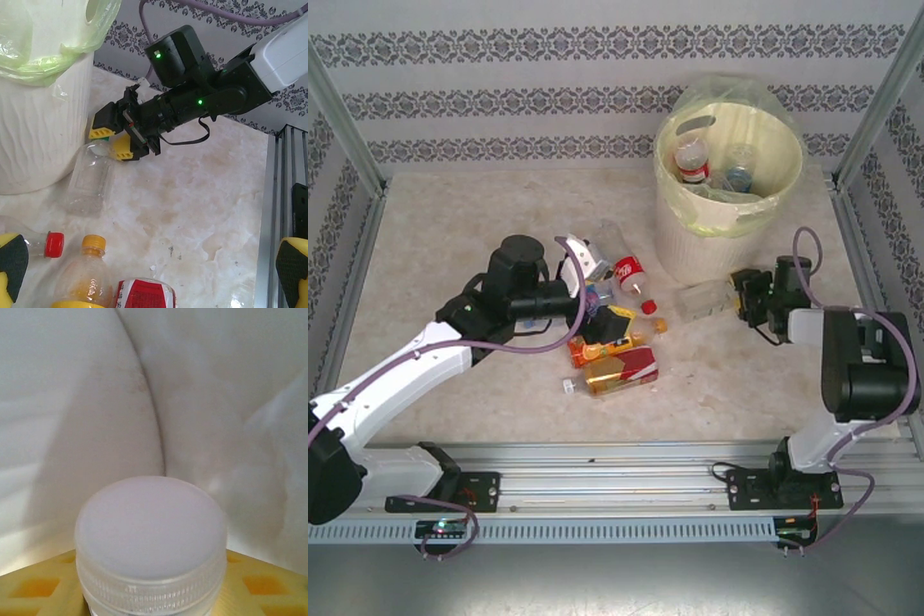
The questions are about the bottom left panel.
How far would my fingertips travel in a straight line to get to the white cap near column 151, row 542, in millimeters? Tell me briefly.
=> approx 34 millimeters
